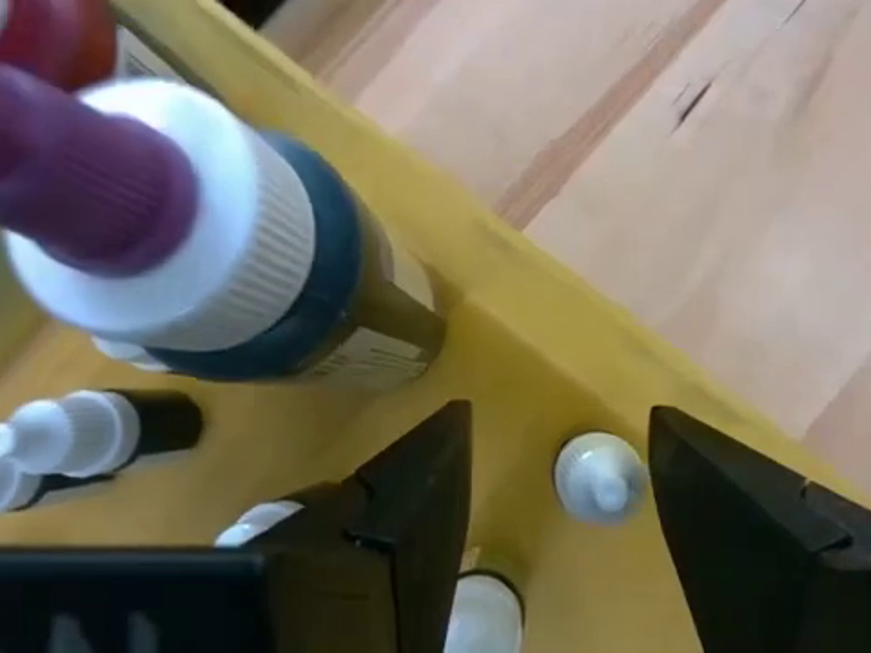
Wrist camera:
Taking x to grow rightward, would the offset dx = x_centre - x_object for the white cap located at (69, 436) be negative or positive?
Positive
Using a heat-style depth colormap where near is light and far is dark, would the white cap located at (69, 436) or the bottle located at (198, 245) be the lighter patch? Answer the white cap located at (69, 436) or the bottle located at (198, 245).
The bottle
Does the bottle located at (198, 245) miss out on being the less distant of it and the white cap located at (69, 436) from the lens?
No
If a level laser beam moves upward across the image from its bottom, which of the bottle located at (198, 245) or the white cap located at (69, 436) does it cross first?
The white cap
From the wrist camera's view, on which side of the gripper, left or right, could another object sit while sharing the bottle located at (198, 245)'s side?
Left
